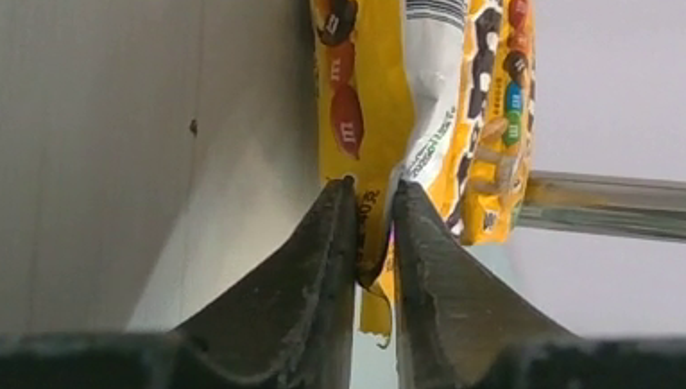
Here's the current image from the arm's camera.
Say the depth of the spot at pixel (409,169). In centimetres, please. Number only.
14.0

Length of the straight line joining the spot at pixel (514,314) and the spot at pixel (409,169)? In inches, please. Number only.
2.3

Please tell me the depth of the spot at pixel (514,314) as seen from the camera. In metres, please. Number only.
0.084

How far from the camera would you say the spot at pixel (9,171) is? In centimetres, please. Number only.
10.3

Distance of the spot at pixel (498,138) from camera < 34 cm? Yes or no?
Yes

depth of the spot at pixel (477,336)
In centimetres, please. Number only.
7.7

